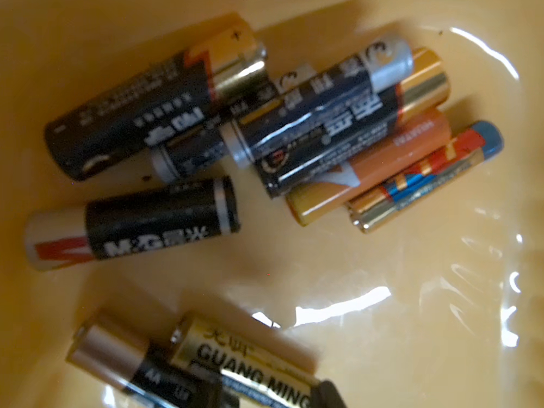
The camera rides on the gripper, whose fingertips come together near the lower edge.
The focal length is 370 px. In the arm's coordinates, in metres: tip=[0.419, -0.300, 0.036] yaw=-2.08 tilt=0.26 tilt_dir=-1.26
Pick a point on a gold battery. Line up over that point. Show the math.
Gold battery: at (258, 374)
Where the gripper would land: (262, 360)
Gap right in the image ≈ -0.001 m
Gap up in the image ≈ -0.003 m
Image right, in the arm's axes = (cos(yaw), sin(yaw)) = (cos(-2.08), sin(-2.08)) = (-0.487, -0.873)
Image up, in the arm's axes = (-sin(yaw), cos(yaw)) = (0.873, -0.487)
Move = gap right × image right + gap up × image up = -0.001 × (-0.487, -0.873) + (-0.003) × (0.873, -0.487) = (-0.002, 0.002) m
Target = tip + move = (0.419, -0.300) + (-0.002, 0.002) = (0.417, -0.298) m
Distance to move = √((-0.002)² + 0.002²) = 0.003 m
Lined up to begin with (within 0.02 m)? 0.003 < 0.02, so yes
